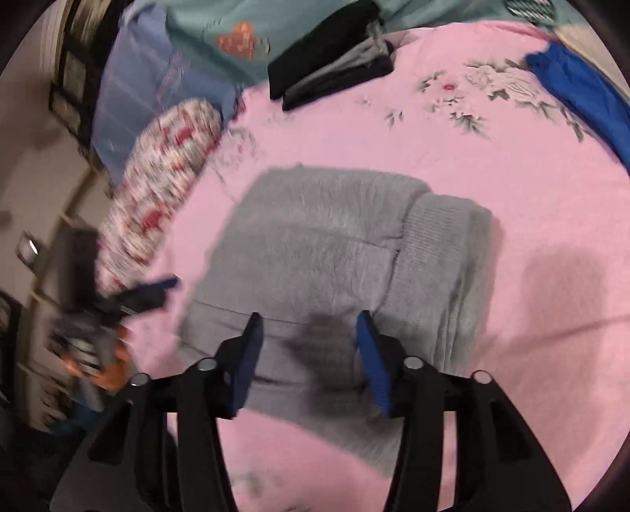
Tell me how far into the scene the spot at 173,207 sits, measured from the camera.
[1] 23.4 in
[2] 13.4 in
1
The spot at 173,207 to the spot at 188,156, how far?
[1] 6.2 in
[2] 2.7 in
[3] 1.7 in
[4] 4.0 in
1
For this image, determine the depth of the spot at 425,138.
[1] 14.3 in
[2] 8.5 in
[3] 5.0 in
2
